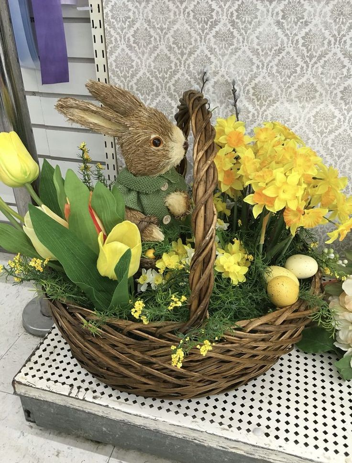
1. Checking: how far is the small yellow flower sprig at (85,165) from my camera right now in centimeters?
Close to 109.2 centimeters.
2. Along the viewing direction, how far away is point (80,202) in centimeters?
I'd estimate 89.2 centimeters.
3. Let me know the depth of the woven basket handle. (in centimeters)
It's 83.9 centimeters away.
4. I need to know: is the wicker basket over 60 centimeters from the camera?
yes
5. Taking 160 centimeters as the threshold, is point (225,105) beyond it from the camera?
no
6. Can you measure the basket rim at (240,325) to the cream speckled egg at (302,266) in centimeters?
They're about 15.9 centimeters apart.
